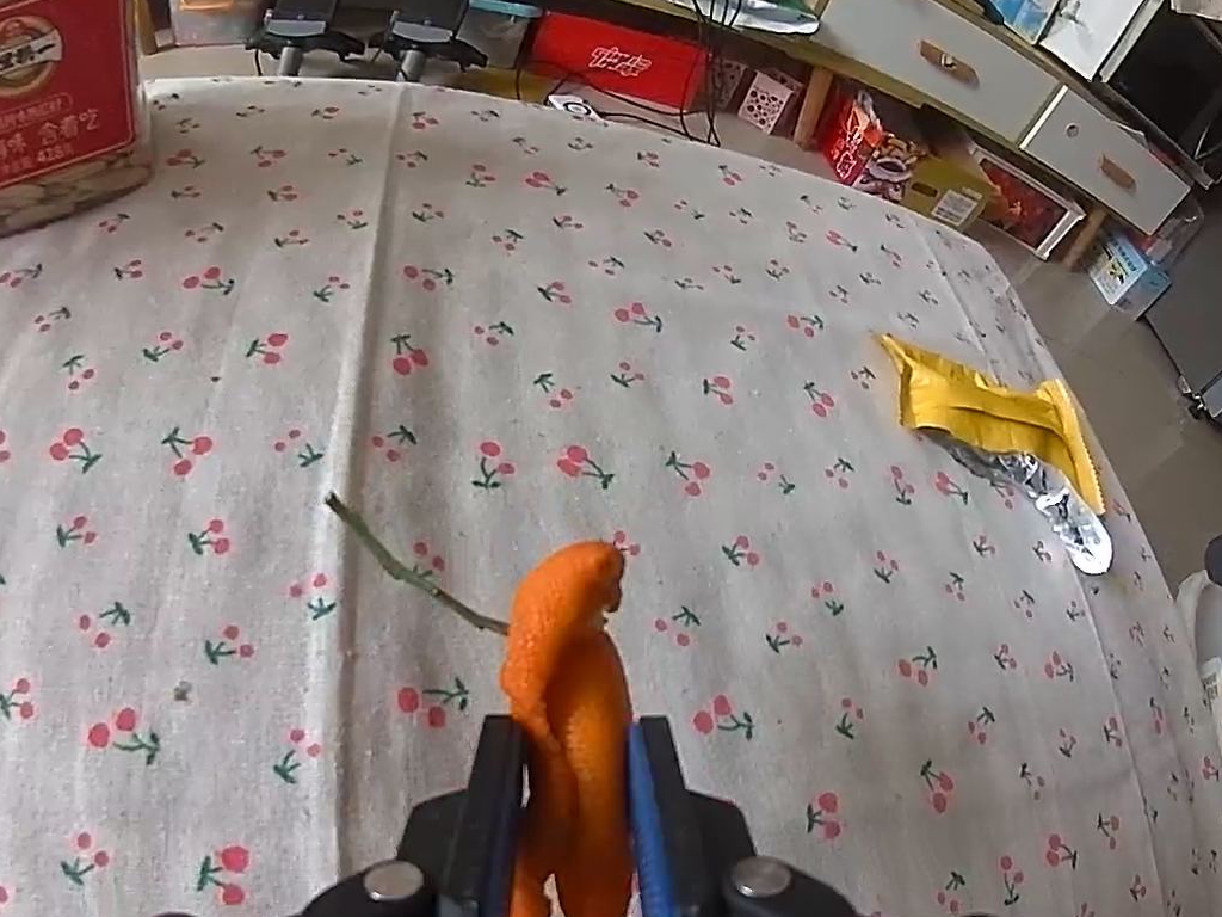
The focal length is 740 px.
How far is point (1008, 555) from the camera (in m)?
0.264
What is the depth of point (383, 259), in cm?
23.9
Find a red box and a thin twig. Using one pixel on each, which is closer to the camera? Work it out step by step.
Red box: at (660, 72), depth ≈ 98.3 cm
Thin twig: at (395, 567), depth ≈ 18.8 cm
Comparison: 18.8 < 98.3
Closer: thin twig
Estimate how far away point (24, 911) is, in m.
0.118
